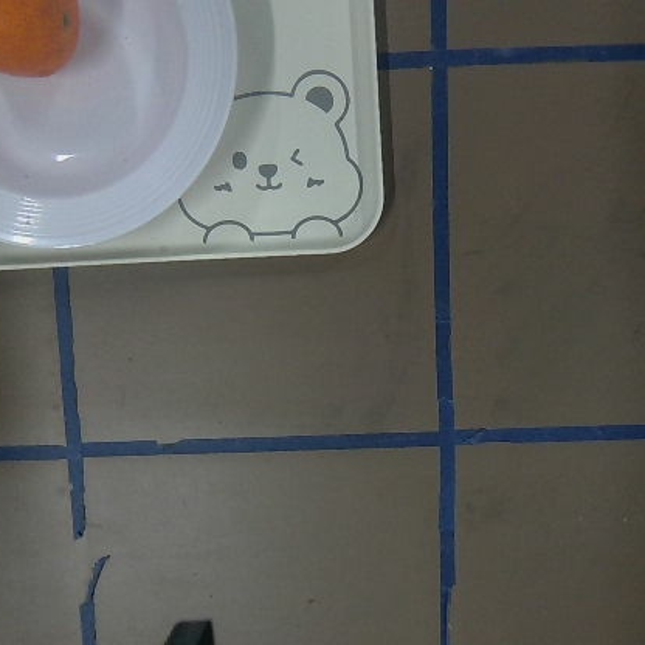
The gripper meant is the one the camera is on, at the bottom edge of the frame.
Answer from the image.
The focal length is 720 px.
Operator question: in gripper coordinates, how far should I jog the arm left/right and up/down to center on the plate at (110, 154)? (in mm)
You'd move 179 millimeters left and 167 millimeters up.

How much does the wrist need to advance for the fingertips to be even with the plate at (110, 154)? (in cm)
Around 30.3 centimeters forward.

